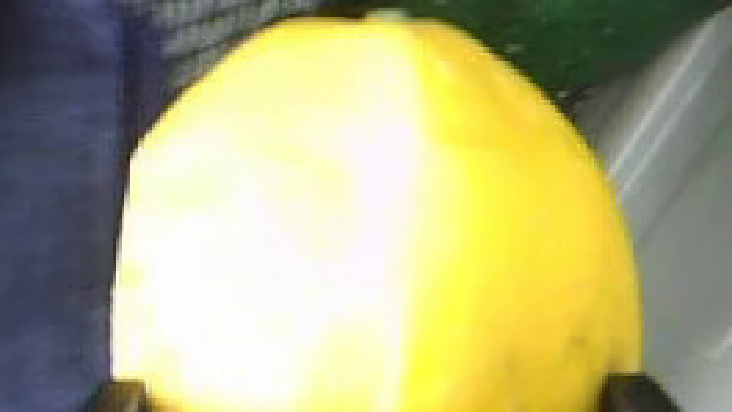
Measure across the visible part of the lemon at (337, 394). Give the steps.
True span ≈ 3.6 cm
Endpoints: (150, 394), (600, 394)
Span in the image = 600 − 150 = 450 px
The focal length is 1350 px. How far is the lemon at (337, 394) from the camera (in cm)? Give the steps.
Depth = focal length × true span ÷ span in the image = 1350 × 3.6 ÷ 450 = 10.8 cm
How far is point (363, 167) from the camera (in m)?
0.103
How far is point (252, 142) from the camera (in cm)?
10.7
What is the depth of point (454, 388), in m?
0.100
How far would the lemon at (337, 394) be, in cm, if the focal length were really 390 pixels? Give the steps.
Depth = focal length × true span ÷ span in the image = 390 × 3.6 ÷ 450 = 3.1 cm
